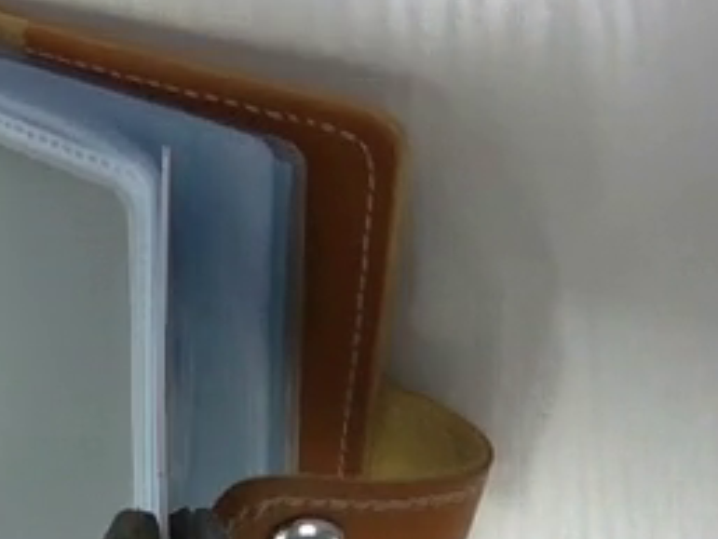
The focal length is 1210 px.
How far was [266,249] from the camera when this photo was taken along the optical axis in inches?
6.21

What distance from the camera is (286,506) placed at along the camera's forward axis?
0.153 metres

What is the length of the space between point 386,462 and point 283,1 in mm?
66

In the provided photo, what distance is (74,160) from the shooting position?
0.497 ft

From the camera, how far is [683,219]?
0.488ft

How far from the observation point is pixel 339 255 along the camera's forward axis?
0.536 feet

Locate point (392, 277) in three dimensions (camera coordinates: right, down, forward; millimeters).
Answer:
(4, 1, 165)

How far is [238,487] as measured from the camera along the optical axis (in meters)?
0.154

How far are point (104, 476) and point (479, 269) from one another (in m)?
0.064

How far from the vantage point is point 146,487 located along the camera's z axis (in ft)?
0.571

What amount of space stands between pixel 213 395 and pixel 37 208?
0.036m

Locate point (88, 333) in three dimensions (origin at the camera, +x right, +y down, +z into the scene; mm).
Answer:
(-38, 9, 165)

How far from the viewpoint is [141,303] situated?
0.511 ft

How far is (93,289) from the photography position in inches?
6.31

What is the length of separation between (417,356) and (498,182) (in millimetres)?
30

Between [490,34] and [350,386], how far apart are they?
0.170 feet

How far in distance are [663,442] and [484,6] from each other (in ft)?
0.200

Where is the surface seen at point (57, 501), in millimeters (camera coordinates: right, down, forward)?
(-49, 37, 189)
